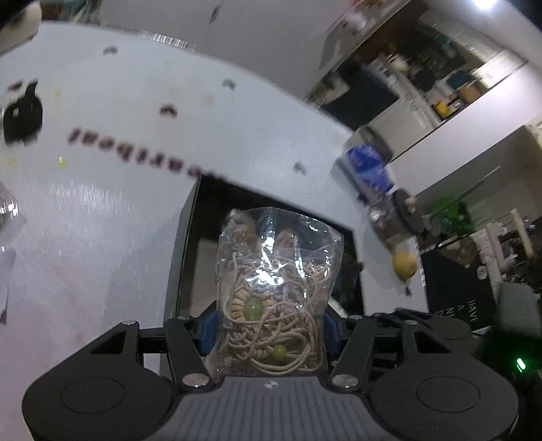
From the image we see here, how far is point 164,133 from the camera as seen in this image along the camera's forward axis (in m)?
0.292

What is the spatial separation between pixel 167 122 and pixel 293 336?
1.055 feet

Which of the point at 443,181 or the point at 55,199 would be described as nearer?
the point at 55,199

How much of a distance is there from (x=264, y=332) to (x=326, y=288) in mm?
41

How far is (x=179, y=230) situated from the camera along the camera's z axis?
24.4 centimetres

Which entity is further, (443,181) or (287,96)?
(443,181)

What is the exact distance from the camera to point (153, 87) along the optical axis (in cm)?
31.3

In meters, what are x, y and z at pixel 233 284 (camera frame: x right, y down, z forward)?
(-0.019, 0.020, 0.129)

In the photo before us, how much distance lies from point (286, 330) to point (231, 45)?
46.23 inches

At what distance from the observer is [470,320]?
1.059m

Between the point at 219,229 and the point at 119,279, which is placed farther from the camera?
the point at 219,229

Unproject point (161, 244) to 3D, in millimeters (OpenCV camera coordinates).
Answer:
(-110, -2, 239)

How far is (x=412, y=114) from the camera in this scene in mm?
1705

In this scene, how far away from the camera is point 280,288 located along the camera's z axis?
128 mm

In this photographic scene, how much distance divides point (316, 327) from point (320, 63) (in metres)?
1.197

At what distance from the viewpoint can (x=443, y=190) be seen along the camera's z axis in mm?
1453

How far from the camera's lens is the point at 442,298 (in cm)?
128.9
